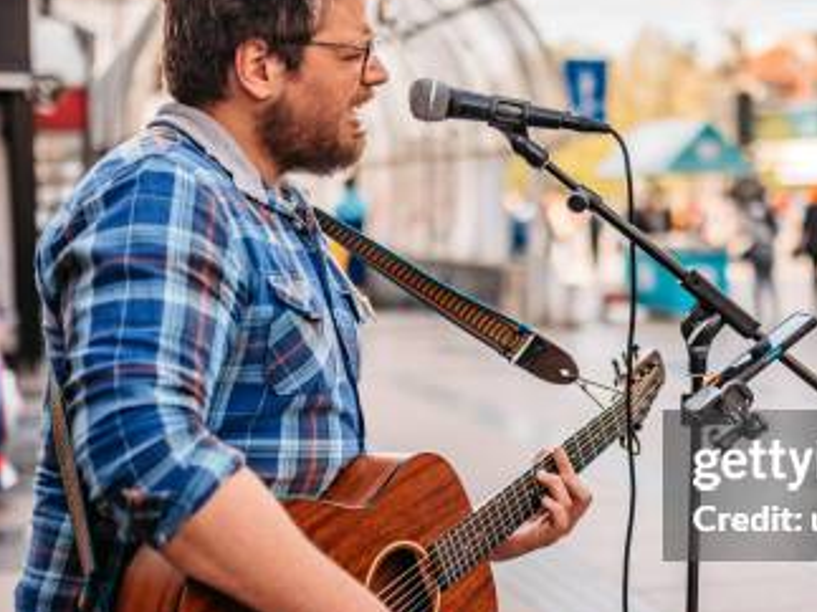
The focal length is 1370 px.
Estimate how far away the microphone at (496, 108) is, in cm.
239.1
